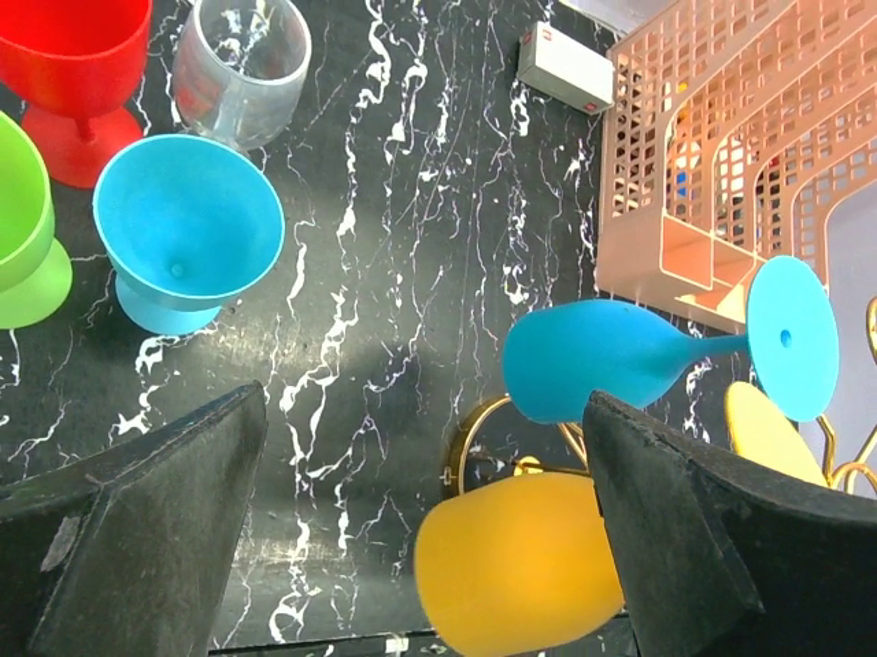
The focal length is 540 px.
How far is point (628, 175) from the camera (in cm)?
60.1
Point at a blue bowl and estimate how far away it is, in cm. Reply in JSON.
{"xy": [187, 212], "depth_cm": 30.9}
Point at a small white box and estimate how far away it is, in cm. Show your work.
Position in the image: (555, 65)
Endpoints: (521, 44), (612, 98)
Apparent size = √((612 − 521)² + (98 − 44)²) = 106 px
True size ≈ 12.2 cm
Depth = focal length × true size ÷ apparent size = 540 × 12.2 ÷ 106 = 62.2 cm
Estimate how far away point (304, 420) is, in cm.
43.2
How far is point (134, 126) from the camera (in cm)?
39.6
